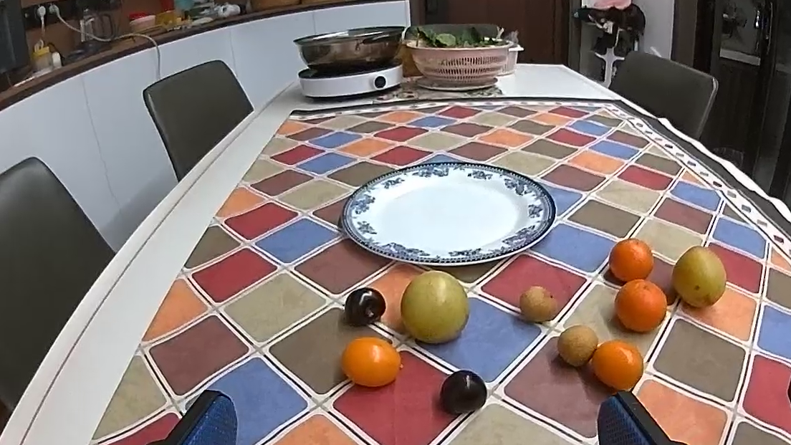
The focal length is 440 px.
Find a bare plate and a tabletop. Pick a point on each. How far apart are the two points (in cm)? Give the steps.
Bare plate: pixel (447, 211), depth ≈ 46.5 cm
Tabletop: pixel (64, 428), depth ≈ 24.2 cm
Offset in the image plane ≈ 35.4 cm
Depth offset = 46.5 − 24.2 = 22.3 cm
Straight-line distance = √(offset in the image plane² + depth offset²) = √(35.4² + 22.3²) = 41.8 cm
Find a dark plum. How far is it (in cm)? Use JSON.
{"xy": [463, 392], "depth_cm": 25.1}
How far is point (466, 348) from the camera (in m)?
0.305
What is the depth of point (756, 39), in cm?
188.0
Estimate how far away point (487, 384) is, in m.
0.277
